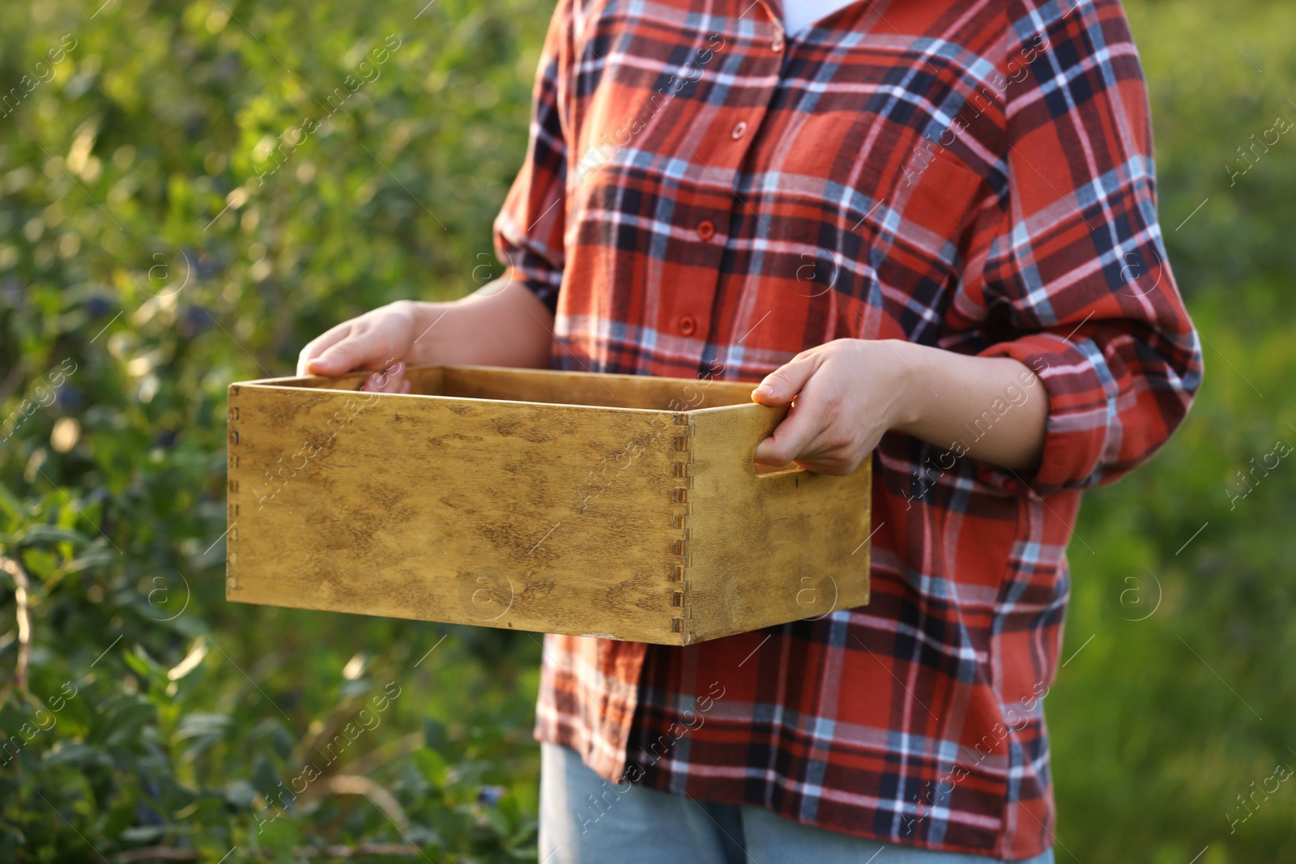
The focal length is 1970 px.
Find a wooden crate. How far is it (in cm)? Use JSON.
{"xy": [537, 507], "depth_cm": 121.0}
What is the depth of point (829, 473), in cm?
126.9
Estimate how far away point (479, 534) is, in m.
1.224
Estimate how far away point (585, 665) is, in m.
1.435
